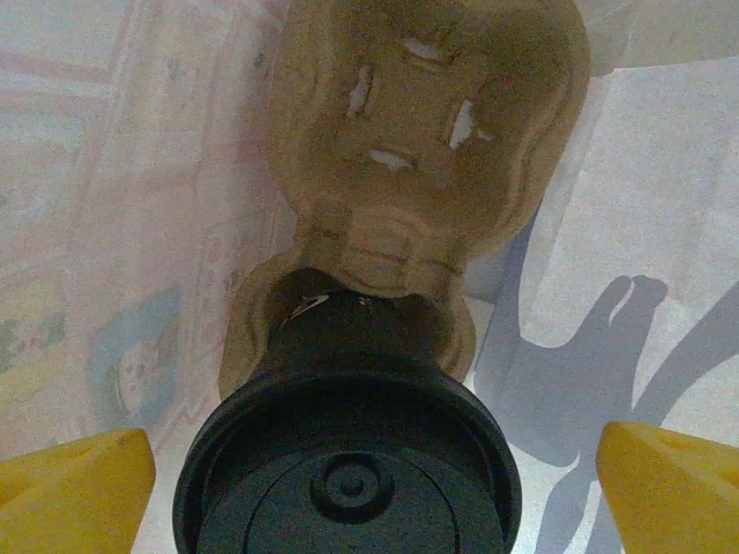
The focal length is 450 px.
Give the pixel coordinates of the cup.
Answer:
(346,346)

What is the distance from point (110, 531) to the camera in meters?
0.080

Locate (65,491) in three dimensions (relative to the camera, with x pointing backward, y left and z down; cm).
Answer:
(-6.9, 4.7, 3.3)

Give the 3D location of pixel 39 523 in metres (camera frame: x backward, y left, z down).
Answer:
(-0.064, 0.047, 0.035)

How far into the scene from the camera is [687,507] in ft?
0.227

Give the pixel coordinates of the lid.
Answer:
(346,468)

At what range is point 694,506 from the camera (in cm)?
6.8

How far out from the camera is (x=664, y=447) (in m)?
0.077

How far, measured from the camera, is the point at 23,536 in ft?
0.201

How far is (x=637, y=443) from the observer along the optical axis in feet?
0.265

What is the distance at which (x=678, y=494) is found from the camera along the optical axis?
71 mm

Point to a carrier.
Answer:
[427,151]

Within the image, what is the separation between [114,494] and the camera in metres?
0.081
